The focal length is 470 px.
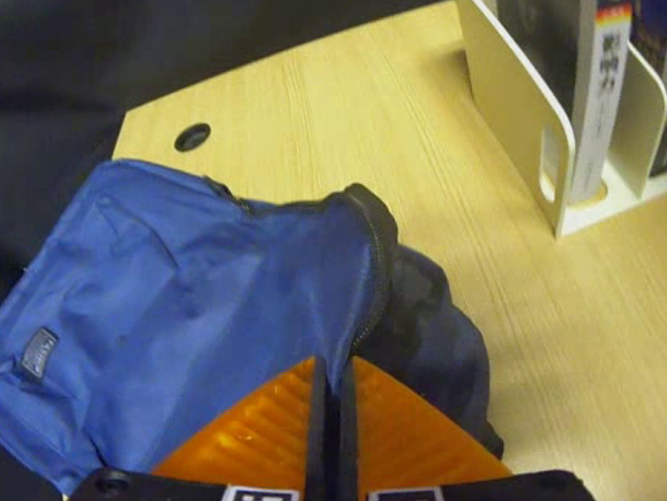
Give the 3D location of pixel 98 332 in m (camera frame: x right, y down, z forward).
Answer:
(-0.184, 0.080, 0.327)

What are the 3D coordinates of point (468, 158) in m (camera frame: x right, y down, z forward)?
(0.138, -0.102, 0.443)

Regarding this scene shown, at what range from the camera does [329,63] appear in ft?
1.94

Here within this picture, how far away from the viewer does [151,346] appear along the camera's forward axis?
309 mm

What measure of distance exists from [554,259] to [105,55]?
0.65 m

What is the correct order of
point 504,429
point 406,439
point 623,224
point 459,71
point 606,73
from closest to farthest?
point 406,439
point 606,73
point 504,429
point 623,224
point 459,71

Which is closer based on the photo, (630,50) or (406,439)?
(406,439)

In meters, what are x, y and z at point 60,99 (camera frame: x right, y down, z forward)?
(-0.440, -0.256, 0.604)

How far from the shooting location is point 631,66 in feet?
0.85

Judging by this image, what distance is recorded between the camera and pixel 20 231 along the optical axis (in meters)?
0.74

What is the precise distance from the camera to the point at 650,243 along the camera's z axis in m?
0.32

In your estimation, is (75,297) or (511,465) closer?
(511,465)

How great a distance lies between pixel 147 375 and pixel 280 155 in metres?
0.33

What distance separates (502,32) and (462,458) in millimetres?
336

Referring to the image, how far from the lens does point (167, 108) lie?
664mm

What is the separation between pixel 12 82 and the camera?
0.52 metres

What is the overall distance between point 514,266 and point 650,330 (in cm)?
13.4

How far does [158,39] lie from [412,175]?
43.0 cm

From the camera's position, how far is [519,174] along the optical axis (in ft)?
1.35

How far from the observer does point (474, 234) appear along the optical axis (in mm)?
392

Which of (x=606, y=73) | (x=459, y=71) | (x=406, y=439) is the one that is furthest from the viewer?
(x=459, y=71)

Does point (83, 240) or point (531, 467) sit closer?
point (531, 467)

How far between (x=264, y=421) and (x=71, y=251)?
34.3cm
